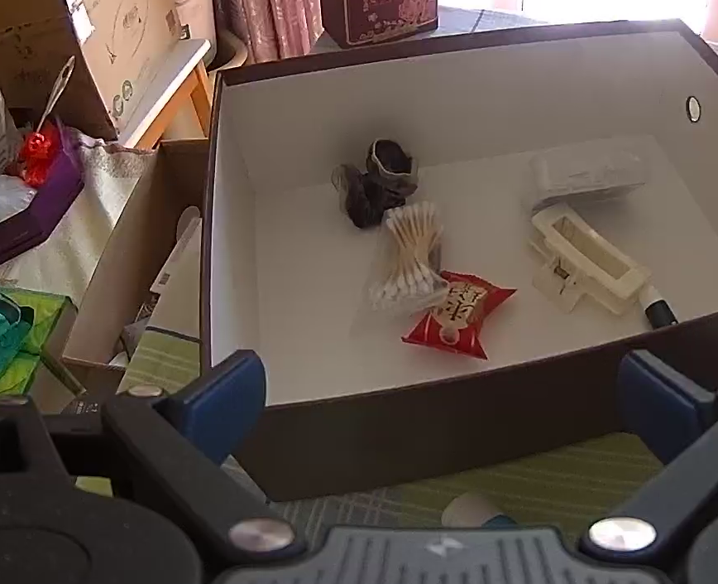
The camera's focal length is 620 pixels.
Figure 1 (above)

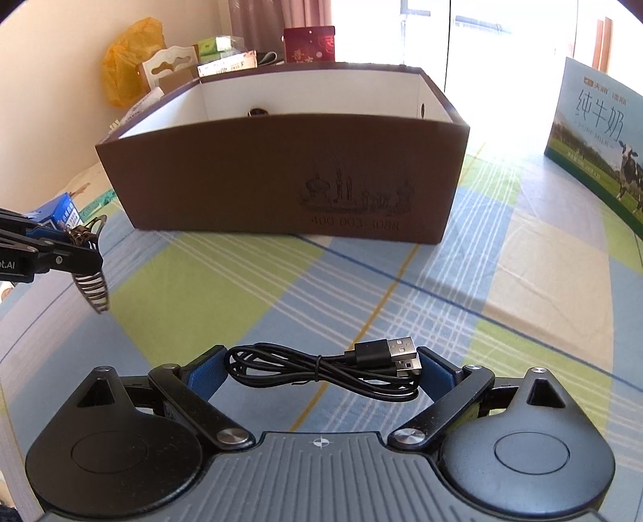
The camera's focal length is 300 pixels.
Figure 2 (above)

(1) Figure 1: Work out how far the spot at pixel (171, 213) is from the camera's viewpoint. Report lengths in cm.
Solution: approximately 80.3 cm
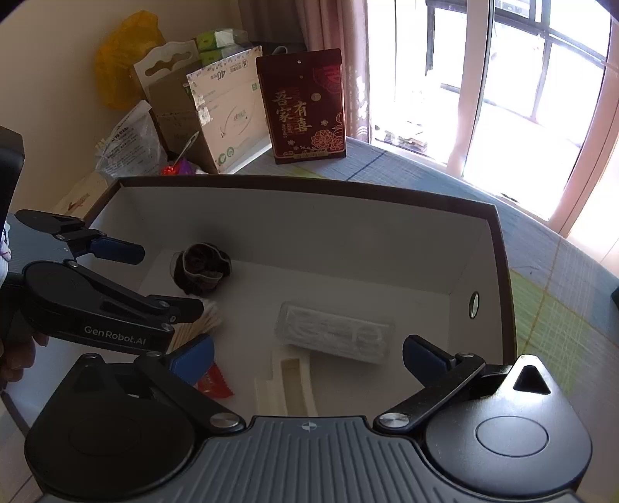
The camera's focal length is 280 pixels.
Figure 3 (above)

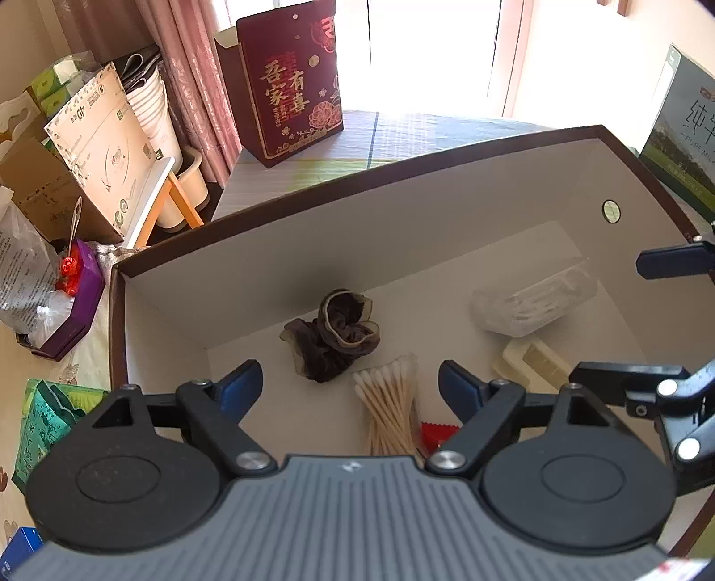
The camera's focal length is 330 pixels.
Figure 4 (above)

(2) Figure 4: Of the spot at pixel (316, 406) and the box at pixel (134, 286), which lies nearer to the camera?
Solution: the box at pixel (134, 286)
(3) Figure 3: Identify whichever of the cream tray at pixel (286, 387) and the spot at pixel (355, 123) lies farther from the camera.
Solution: the spot at pixel (355, 123)
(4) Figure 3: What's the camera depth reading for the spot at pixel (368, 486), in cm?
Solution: approximately 3.9 cm
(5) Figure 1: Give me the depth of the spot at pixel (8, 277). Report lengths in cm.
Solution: approximately 85.6 cm
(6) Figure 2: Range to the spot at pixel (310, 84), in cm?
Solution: approximately 37.1 cm
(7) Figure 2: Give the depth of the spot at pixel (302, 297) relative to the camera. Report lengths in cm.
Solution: approximately 23.9 cm
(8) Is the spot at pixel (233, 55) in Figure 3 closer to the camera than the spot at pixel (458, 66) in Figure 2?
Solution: yes
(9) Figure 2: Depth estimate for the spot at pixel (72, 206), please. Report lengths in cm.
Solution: approximately 44.4 cm
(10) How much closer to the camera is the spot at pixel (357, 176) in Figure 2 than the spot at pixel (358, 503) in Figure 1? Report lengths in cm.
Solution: 10.8 cm
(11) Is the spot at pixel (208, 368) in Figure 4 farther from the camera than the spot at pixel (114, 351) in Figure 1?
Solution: no
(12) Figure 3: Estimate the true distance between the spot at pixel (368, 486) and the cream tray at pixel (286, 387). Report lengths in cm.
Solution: approximately 17.6 cm
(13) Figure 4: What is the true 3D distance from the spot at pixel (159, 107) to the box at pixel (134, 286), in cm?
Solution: approximately 108.4 cm
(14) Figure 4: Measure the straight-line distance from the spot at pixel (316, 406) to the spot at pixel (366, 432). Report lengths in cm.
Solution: approximately 3.7 cm
